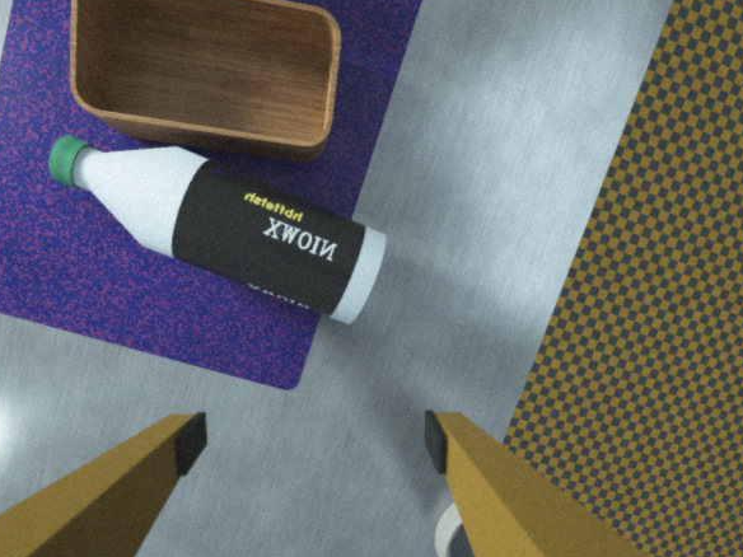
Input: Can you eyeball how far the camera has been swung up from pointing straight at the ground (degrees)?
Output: 11
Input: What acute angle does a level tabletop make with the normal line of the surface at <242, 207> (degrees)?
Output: 68
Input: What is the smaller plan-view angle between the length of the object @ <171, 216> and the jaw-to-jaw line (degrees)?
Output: 22
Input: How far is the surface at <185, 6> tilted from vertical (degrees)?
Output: 0
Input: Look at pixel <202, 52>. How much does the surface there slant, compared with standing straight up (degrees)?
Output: 90
